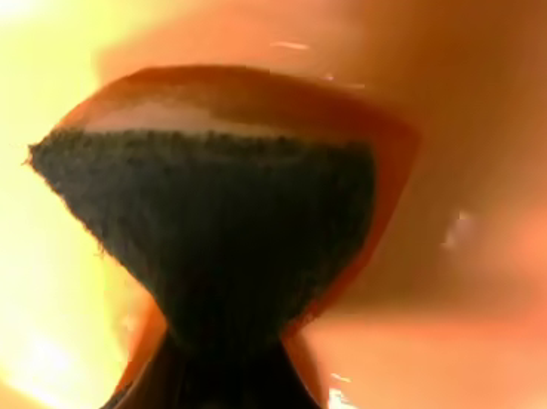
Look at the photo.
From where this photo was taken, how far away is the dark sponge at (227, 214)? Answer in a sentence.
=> Looking through the camera, the dark sponge at (227, 214) is about 0.079 m away.
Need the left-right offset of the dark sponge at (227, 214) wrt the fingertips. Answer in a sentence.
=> Taken left-right from the claw, the dark sponge at (227, 214) is located 0.002 m right.
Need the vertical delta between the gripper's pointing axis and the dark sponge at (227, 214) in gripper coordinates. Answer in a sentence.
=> Aligning the fingers with the dark sponge at (227, 214), as seen in the wrist camera, takes a vertical move of 0.029 m up.
